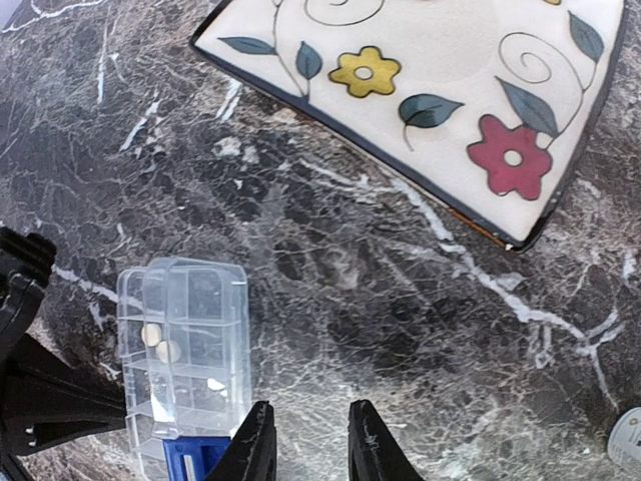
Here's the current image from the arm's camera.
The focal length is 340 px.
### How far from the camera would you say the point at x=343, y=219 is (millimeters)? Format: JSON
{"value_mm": 158}

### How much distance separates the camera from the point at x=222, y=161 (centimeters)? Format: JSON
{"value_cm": 17.5}

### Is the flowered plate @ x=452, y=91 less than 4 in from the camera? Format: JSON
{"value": false}

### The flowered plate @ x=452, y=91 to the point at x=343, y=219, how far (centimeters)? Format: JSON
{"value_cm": 8.3}

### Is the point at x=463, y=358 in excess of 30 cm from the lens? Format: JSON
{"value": false}

